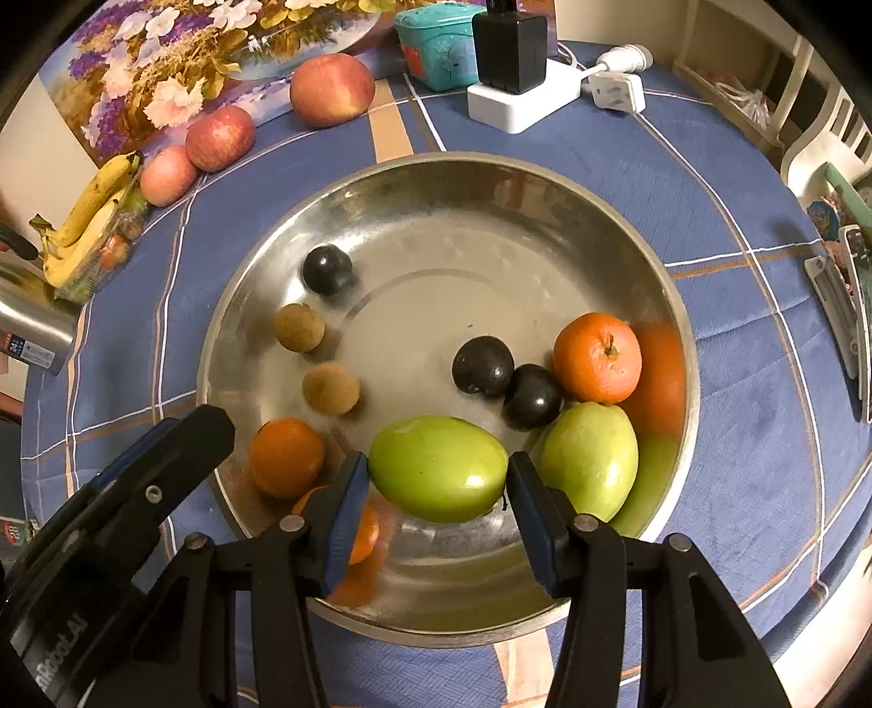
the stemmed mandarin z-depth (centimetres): 11.6
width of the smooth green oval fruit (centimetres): 4.7
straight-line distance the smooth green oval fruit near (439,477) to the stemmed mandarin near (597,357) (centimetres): 7.3
